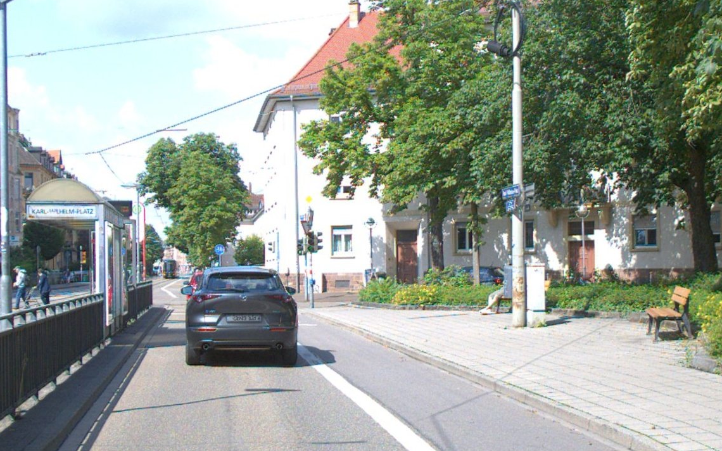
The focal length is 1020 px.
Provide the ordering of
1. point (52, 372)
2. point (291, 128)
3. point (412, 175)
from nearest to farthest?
point (52, 372) < point (412, 175) < point (291, 128)

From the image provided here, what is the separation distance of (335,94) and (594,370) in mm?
34374

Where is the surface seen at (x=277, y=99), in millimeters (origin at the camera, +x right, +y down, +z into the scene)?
(-4503, -6480, 55479)

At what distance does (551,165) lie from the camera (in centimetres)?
2881

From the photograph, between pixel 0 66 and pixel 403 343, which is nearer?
pixel 0 66

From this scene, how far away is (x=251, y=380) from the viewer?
13970mm

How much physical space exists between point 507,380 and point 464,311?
16227 millimetres

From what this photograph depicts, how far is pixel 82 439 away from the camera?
906cm

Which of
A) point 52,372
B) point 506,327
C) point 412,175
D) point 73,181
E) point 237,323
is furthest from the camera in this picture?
point 412,175

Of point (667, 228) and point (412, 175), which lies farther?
point (667, 228)

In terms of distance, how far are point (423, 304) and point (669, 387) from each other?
65.2ft

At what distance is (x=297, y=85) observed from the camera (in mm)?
56500

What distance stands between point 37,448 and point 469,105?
24326 millimetres

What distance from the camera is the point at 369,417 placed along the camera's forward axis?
10562 millimetres

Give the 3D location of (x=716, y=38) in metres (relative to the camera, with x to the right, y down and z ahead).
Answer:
(3.00, -1.49, 8.76)

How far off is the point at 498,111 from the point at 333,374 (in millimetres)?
15846

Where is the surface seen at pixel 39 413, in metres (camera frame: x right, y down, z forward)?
(-3.15, 1.76, 9.90)

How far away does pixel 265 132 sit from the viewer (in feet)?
213

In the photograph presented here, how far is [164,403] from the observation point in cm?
1163

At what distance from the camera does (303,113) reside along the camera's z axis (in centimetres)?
5567

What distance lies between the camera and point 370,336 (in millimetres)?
23042

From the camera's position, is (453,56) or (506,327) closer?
(506,327)

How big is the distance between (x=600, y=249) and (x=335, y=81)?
1482cm
